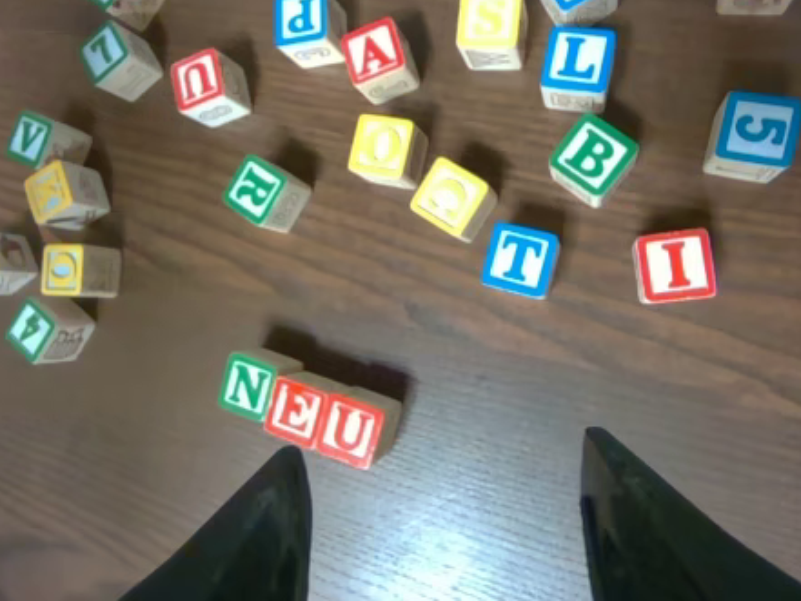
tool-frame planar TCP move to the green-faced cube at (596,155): right 7.6cm and up 0.8cm
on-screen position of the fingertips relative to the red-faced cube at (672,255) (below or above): below
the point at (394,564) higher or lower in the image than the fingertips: lower
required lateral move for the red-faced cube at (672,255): right
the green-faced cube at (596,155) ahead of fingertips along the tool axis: 19.3cm
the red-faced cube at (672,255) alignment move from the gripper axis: right 10.6cm and down 2.8cm
